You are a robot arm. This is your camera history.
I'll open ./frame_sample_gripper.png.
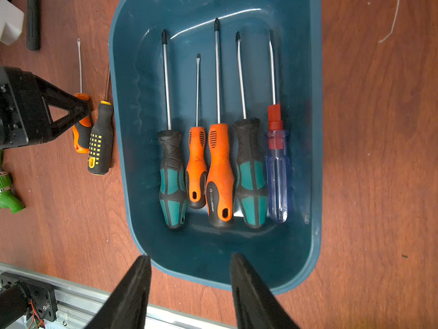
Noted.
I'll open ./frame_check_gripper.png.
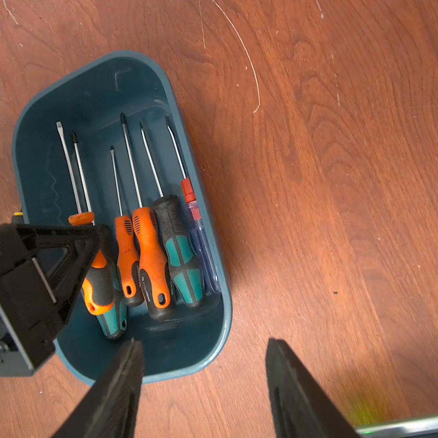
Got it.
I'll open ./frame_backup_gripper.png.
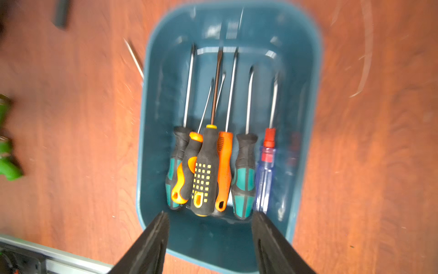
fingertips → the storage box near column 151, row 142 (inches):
4.8
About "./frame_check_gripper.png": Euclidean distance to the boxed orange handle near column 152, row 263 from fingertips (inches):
6.2
